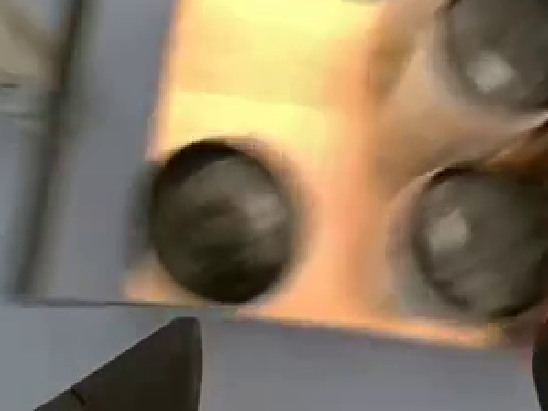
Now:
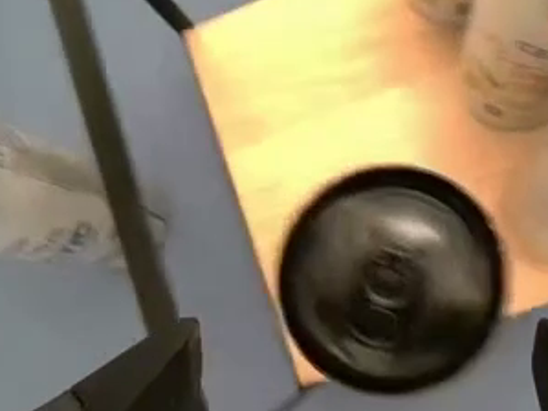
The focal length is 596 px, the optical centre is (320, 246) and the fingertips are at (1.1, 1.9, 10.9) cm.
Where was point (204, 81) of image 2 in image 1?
[180, 21]
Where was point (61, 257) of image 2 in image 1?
out of view
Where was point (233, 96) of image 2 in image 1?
[199, 46]
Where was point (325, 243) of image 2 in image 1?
[199, 180]
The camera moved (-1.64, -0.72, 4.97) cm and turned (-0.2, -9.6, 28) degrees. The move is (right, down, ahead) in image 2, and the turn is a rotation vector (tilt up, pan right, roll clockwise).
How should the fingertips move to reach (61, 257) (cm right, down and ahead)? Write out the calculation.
Same point in image 1: out of view, so can't triangulate
Depth ≈ 28.9 cm
Right of the camera = (x - centre x) · depth / focal length = (61 - 320) · 28.9 / 596 = -12.6 cm
Down from the camera = (y - centre y) · depth / focal length = (257 - 246) · 28.9 / 596 = 0.5 cm
Offset = (right, down, depth) - fingertips = (-12.6, 0.5, 28.9) - (1.1, 1.9, 10.9) = (-13.7, -1.4, 18.0) cm
Between the fingers? no
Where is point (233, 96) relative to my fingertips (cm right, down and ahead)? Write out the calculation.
Same point in image 1: (199, 46)
Lens distortion: small, but the shift is too small to rely on once the turn is undone
Depth ≈ 30.9 cm
Right of the camera = (x - centre x) · depth / focal length = (233 - 320) · 30.9 / 596 = -4.5 cm
Down from the camera = (y - centre y) · depth / focal length = (96 - 246) · 30.9 / 596 = -7.8 cm
Offset = (right, down, depth) - fingertips = (-4.5, -7.8, 30.9) - (1.1, 1.9, 10.9) = (-5.6, -9.7, 20.0) cm
Between the fingers? no
